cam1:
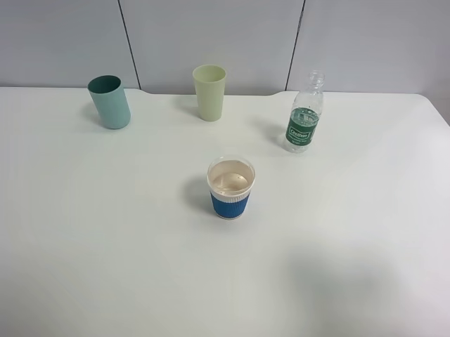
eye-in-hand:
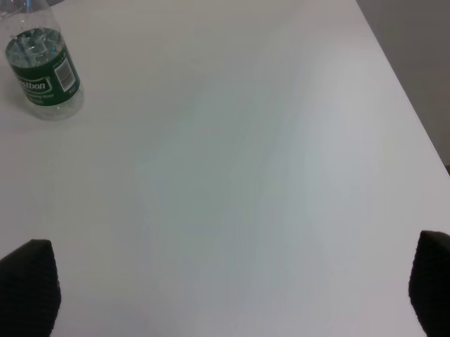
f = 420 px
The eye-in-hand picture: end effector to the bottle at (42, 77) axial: 318 millimeters
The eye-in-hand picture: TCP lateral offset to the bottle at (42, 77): 178 millimeters left
